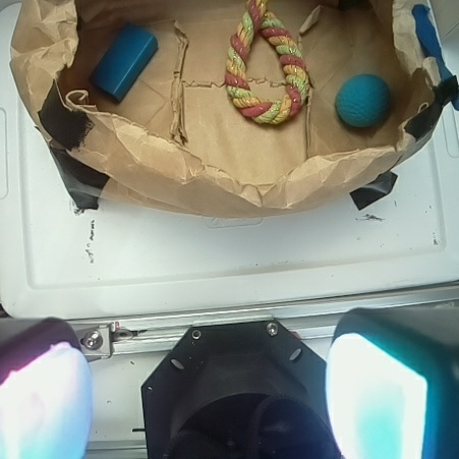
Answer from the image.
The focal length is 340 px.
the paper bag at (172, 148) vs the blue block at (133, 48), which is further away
blue block
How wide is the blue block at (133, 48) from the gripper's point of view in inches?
1.3
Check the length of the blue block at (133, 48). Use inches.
2.5
